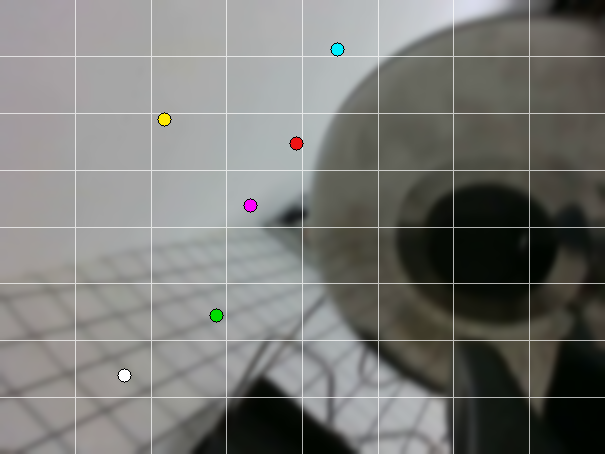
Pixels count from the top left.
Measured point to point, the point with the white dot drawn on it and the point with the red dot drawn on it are 16.3 inches apart.
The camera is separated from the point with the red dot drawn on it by 31.0 inches.
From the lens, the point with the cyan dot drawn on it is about 27.3 inches away.
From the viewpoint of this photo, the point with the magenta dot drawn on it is 31.7 inches away.
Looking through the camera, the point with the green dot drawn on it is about 26.0 inches away.
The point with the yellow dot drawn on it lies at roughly 19.7 inches from the camera.
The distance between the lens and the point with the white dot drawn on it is 19.3 inches.
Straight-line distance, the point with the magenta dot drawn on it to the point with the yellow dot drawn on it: 12.3 inches.
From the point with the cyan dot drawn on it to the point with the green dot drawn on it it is 13.8 inches.
